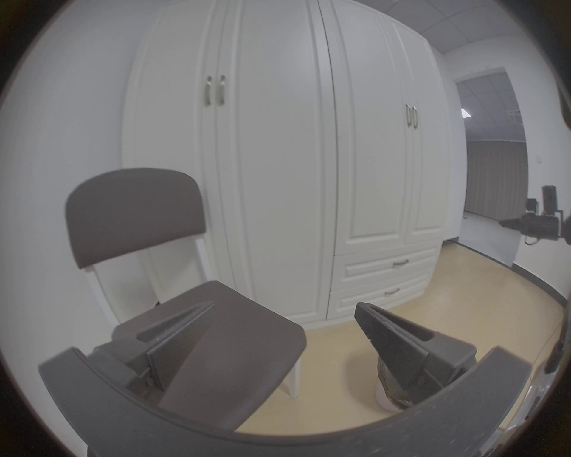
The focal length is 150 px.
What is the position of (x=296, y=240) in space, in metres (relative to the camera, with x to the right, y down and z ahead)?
(0.038, 0.043, 0.555)

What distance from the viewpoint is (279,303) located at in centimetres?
62.9

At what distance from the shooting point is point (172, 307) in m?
0.331

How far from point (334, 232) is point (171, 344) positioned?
22.56 inches

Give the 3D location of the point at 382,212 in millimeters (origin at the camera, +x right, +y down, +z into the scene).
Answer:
(402, -66, 576)

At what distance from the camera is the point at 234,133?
1.390 ft

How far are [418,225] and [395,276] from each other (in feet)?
0.956

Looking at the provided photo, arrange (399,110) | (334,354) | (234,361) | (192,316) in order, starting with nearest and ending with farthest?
(192,316)
(234,361)
(399,110)
(334,354)

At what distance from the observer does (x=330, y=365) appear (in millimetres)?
519

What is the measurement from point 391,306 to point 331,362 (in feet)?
1.730

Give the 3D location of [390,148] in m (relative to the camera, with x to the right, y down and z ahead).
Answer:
(0.421, -0.324, 0.503)

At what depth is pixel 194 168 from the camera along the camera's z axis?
17.10 inches

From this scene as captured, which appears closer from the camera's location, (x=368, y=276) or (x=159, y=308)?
(x=159, y=308)

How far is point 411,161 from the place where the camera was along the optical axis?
53.1 centimetres

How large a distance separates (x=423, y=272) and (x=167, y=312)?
1250 millimetres

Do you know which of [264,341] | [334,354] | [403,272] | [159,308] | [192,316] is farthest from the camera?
[403,272]

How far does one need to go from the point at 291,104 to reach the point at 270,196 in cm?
31.8

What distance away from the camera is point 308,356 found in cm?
57.4

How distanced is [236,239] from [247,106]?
447mm

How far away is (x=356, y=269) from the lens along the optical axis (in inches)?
25.06

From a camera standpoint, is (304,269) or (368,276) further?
(368,276)

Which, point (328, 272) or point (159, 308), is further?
point (328, 272)

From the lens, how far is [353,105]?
1.439ft
